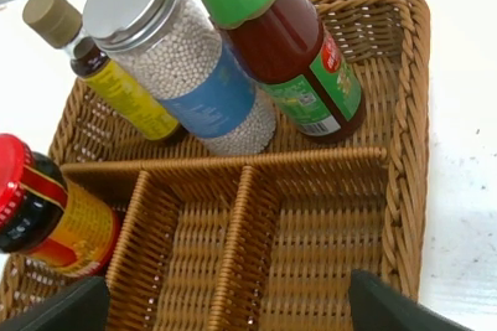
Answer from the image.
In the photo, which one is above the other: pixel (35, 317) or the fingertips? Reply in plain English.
The fingertips appear above pixel (35, 317) in the photo.

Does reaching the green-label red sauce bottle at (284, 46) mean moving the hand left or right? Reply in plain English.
The side of the gripper that the green-label red sauce bottle at (284, 46) is on is the right.

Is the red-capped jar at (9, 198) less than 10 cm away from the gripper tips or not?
no

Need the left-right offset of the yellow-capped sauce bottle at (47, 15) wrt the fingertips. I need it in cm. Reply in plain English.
Compared with the fingertips, the yellow-capped sauce bottle at (47, 15) sits off to the side by 11.2 cm to the left.

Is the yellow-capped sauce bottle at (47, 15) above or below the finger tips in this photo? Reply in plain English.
In the photo, the yellow-capped sauce bottle at (47, 15) is above the finger tips.

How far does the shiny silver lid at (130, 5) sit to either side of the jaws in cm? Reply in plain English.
The horizontal offset in the image from the tool tip to the shiny silver lid at (130, 5) is 5.3 cm to the left.

